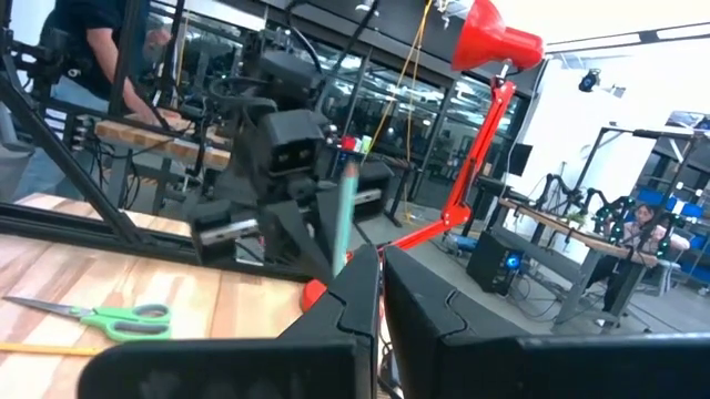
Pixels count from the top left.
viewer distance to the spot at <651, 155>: 356 centimetres
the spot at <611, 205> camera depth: 329 centimetres
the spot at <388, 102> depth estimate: 496 centimetres
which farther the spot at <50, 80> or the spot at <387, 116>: The spot at <387, 116>
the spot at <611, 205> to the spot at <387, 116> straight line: 283 centimetres
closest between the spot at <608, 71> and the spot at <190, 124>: The spot at <190, 124>
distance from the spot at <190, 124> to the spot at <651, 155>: 419 centimetres
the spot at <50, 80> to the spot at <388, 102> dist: 397 centimetres
